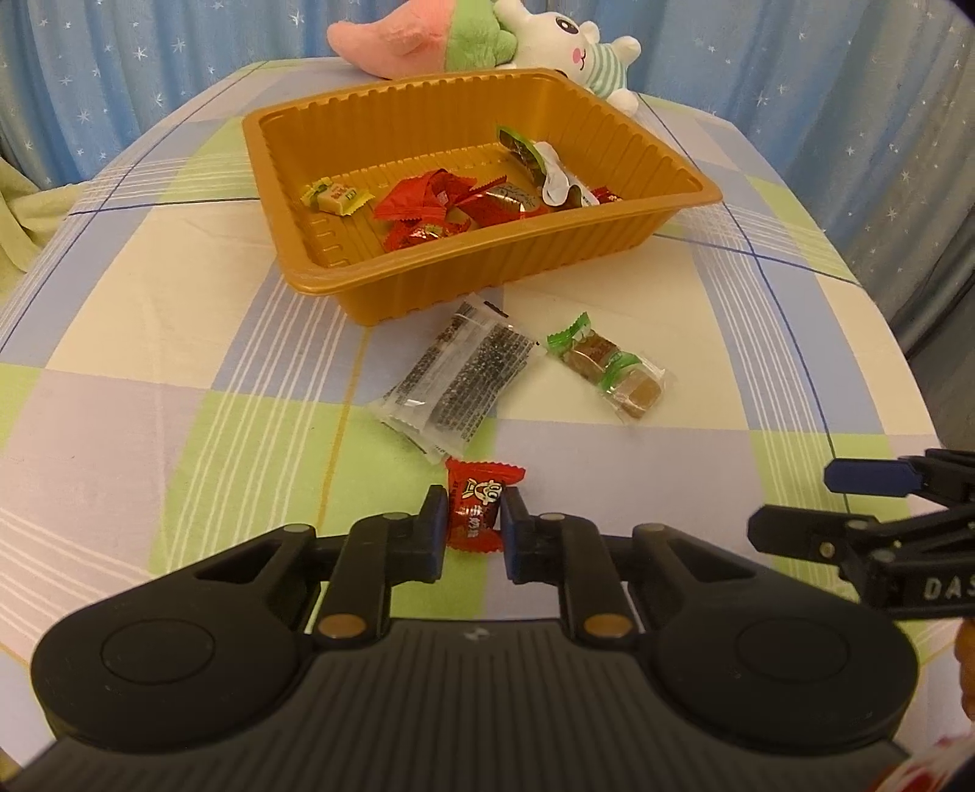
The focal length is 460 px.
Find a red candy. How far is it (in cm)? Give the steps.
Position in the image: (475, 485)
Endpoints: (475, 551), (485, 462)
Apparent size = sqrt((485 - 475)^2 + (551 - 462)^2) = 90 px
Real size: about 3.3 cm
Distance from the camera = focal length * real size / apparent size = 460 * 3.3 / 90 = 16.9 cm
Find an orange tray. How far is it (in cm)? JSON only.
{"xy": [373, 136], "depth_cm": 31.0}
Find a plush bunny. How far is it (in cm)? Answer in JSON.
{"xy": [549, 39], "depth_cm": 38.8}
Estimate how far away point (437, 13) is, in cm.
36.1
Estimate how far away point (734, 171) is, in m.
0.430
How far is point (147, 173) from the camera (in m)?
0.323
